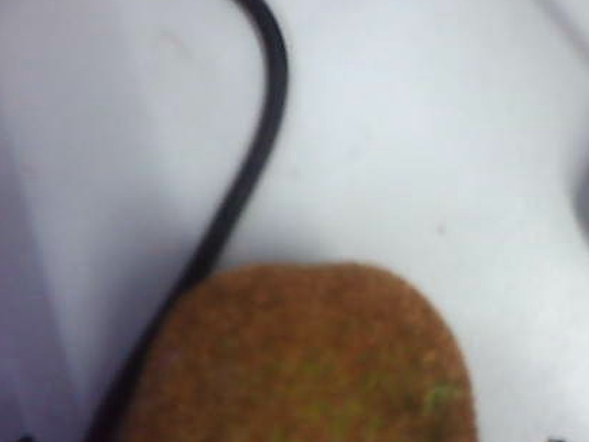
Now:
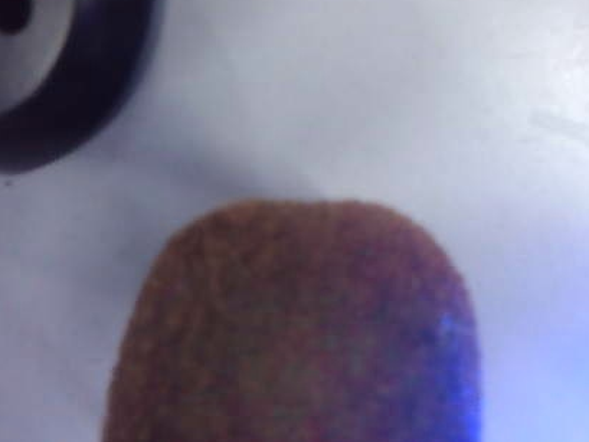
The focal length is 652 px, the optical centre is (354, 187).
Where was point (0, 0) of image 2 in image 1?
out of view
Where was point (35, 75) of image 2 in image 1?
out of view
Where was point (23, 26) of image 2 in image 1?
out of view
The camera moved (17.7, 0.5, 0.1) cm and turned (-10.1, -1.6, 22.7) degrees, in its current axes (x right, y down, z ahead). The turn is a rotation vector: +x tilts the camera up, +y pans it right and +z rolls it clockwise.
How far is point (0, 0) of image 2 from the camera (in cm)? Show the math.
In image 1: out of view, so can't triangulate
Estimated depth ≈ 7.7 cm
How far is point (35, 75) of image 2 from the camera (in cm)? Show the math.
In image 1: out of view, so can't triangulate
Estimated depth ≈ 7.7 cm
